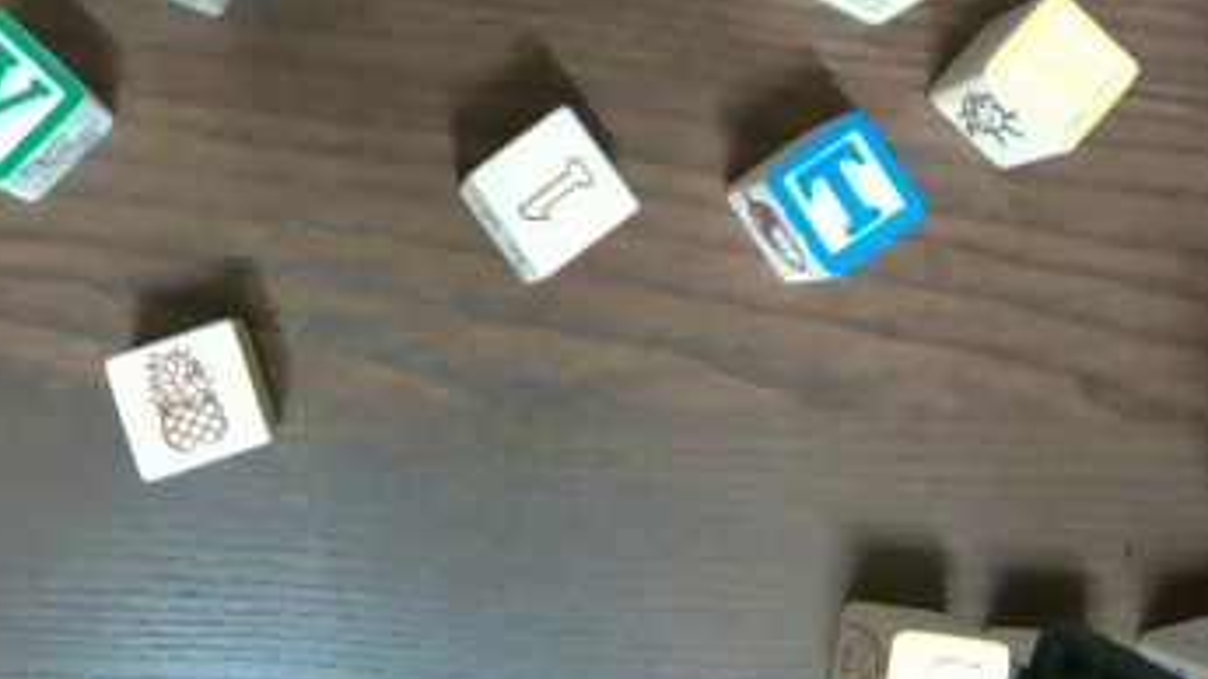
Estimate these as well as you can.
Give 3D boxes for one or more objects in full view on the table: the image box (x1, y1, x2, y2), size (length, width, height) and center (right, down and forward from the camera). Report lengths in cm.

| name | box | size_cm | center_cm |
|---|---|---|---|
| wooden letter block | [728, 112, 924, 284] | [3.4, 3.3, 3.1] | [5.3, -3.5, 29.6] |

